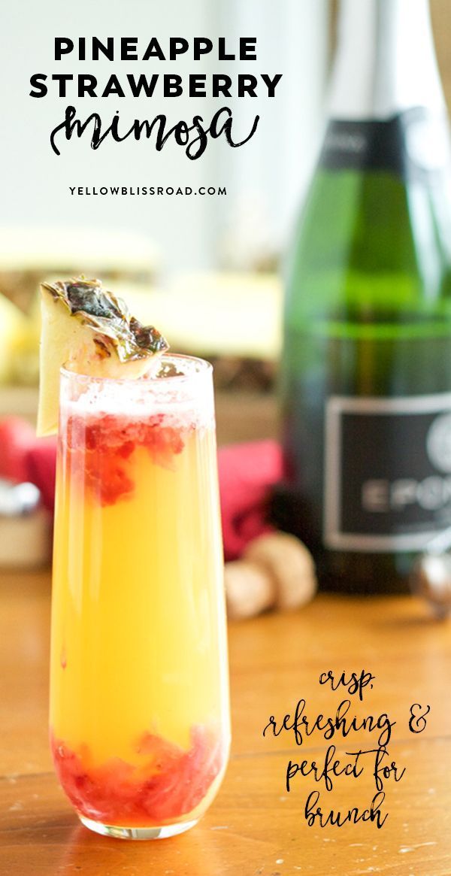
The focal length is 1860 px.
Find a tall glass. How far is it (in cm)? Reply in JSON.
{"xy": [137, 601], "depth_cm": 56.8}
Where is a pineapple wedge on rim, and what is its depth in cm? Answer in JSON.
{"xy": [89, 340], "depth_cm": 56.4}
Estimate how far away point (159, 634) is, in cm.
57.1
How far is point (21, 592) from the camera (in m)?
0.797
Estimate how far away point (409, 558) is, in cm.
79.5
